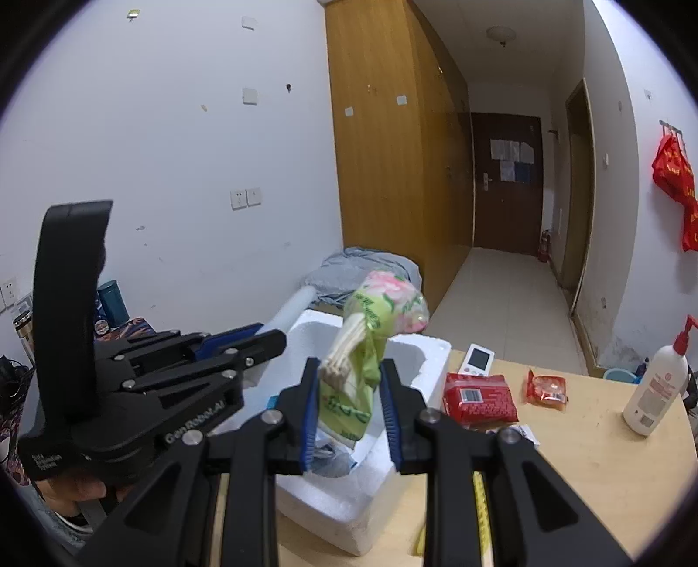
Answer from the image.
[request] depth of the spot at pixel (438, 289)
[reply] ~2.06 metres
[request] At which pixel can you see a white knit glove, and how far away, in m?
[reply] can't see any white knit glove
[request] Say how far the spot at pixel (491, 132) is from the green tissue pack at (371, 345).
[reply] ~4.11 metres
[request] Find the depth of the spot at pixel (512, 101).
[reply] ~2.45 metres
